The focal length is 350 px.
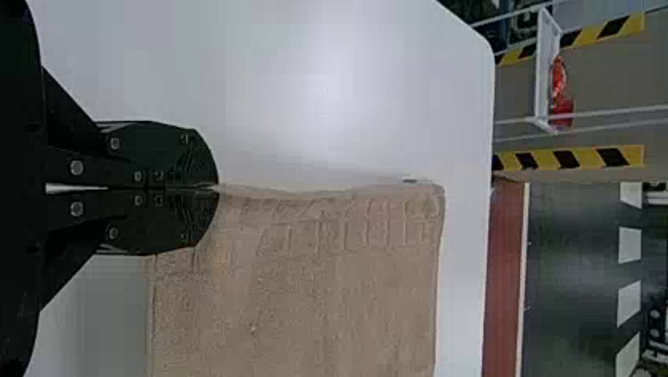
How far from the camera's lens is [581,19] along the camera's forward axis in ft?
5.776

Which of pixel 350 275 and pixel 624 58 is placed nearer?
pixel 350 275

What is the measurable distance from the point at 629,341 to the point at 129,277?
303.89 inches

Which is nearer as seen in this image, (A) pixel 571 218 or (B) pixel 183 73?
(B) pixel 183 73

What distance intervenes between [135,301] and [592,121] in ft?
6.593

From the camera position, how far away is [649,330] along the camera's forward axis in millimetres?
6846

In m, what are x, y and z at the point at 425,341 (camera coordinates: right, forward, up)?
(0.112, 0.419, -0.187)

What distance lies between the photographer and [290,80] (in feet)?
1.001

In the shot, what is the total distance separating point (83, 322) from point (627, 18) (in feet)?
7.510

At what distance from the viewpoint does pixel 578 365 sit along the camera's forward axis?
378.9 centimetres

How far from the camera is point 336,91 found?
0.337m

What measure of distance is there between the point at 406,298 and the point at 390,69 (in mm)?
260

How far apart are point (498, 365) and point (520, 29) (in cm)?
226.8

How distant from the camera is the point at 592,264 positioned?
13.730ft

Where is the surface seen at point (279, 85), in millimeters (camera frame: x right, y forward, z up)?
(-47, 298, 90)

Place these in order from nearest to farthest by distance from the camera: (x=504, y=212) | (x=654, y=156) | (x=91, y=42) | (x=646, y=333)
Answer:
(x=91, y=42)
(x=654, y=156)
(x=504, y=212)
(x=646, y=333)

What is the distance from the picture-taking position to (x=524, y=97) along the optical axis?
192.9 cm

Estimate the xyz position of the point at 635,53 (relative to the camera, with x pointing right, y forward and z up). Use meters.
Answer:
(1.407, 1.591, 0.632)

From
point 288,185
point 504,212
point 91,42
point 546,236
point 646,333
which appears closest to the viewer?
point 91,42

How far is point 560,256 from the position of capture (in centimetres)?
338.4

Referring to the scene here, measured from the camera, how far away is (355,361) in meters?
0.351

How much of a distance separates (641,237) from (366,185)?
8.405 m

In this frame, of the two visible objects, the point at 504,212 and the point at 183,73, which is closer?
the point at 183,73
